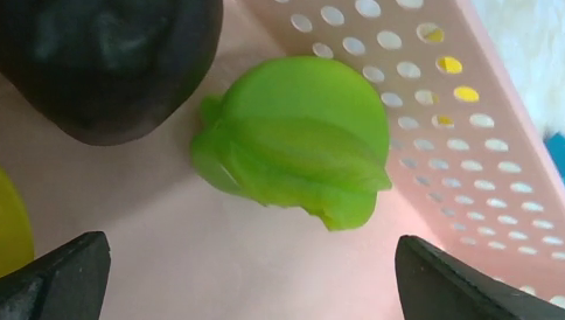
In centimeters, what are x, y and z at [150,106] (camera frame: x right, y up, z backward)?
(-3.5, 1.4, -13.1)

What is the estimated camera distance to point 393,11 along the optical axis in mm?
171

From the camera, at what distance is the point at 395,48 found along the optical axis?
18.5 cm

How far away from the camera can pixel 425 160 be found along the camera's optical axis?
236mm

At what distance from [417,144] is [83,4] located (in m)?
0.158

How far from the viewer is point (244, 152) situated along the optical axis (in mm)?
162

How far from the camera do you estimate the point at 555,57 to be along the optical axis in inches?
15.08

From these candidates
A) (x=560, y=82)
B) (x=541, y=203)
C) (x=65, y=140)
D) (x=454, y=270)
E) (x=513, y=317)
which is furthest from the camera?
(x=560, y=82)

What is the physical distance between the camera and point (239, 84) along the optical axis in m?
0.161

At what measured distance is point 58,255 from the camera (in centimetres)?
11.7

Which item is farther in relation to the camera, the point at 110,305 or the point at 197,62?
the point at 110,305

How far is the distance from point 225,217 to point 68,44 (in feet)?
0.350

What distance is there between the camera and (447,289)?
0.110m

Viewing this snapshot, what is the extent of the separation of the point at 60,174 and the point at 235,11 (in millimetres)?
92

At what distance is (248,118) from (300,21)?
0.056 m

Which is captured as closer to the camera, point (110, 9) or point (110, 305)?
point (110, 9)

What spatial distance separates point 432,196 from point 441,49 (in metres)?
0.106

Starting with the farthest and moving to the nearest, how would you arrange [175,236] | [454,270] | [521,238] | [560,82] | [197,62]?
1. [560,82]
2. [521,238]
3. [175,236]
4. [197,62]
5. [454,270]

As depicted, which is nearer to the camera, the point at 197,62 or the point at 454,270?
the point at 454,270

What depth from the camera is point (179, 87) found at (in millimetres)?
136

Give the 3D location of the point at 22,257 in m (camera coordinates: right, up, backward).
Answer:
(-0.063, -0.023, -0.116)

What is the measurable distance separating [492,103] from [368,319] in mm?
134

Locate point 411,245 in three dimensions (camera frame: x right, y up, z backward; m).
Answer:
(0.034, -0.023, -0.136)
